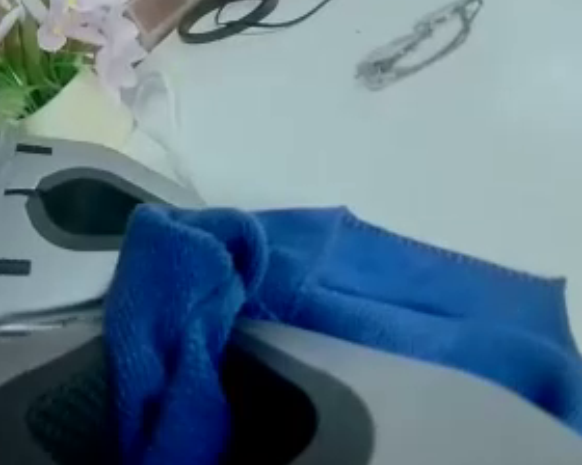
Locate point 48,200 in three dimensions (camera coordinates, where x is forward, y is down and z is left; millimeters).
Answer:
(100, -9, 95)

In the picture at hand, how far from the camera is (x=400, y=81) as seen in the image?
213 mm

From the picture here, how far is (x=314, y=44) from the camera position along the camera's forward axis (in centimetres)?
26.4

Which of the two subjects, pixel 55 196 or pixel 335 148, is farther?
pixel 335 148

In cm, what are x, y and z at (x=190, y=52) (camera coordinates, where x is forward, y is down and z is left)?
(31.8, -21.3, 11.1)

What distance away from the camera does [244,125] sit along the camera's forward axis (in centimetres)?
22.6

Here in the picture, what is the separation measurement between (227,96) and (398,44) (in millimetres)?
148

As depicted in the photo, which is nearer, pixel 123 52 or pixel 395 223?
pixel 395 223

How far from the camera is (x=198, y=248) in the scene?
8.0 cm

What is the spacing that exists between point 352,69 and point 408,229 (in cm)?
14.3

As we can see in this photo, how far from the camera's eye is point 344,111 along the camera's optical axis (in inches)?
8.32

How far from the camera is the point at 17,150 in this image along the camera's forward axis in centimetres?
9.6

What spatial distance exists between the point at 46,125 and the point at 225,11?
0.992 feet

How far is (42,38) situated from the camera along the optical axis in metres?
0.128

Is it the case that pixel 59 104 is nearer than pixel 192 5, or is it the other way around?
pixel 59 104

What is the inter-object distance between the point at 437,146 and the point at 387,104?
47mm

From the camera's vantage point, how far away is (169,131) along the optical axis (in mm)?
242
